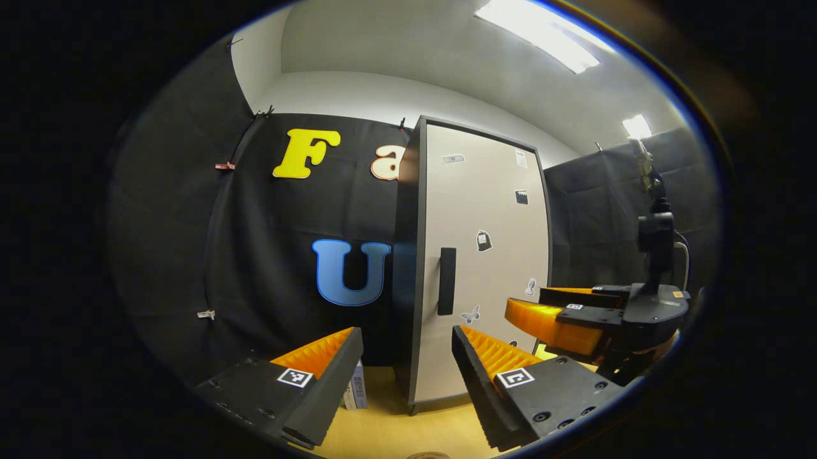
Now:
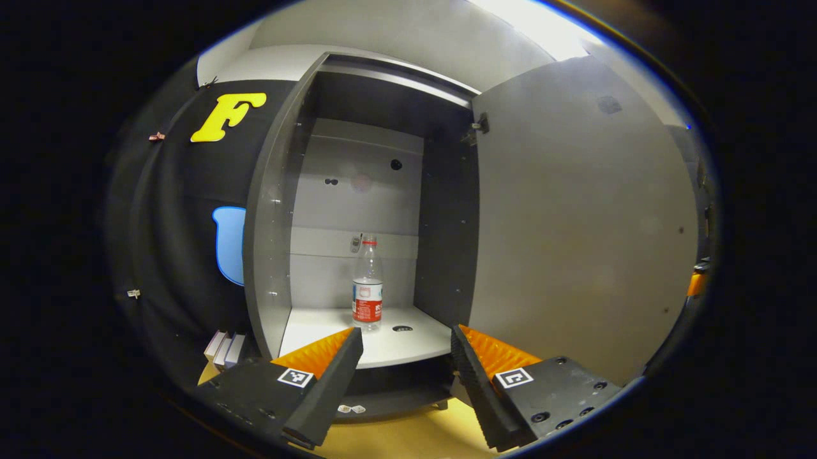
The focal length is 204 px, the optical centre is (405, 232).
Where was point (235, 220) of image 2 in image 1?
[336, 251]
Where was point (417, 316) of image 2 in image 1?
hidden
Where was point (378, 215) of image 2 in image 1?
hidden
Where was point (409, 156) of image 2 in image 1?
hidden
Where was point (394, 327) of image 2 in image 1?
hidden
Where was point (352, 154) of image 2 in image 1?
hidden
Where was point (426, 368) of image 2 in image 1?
hidden
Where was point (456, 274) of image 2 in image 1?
hidden
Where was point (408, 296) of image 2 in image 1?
hidden
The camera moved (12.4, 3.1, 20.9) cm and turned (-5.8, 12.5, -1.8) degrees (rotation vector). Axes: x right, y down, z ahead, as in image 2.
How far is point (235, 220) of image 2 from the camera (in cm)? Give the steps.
In image 1: (336, 251)
Lens distortion: too large to triangulate
Depth ≈ 51.0 cm
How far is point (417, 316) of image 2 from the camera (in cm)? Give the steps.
In image 1: hidden, so can't triangulate
Depth ≈ 50.3 cm
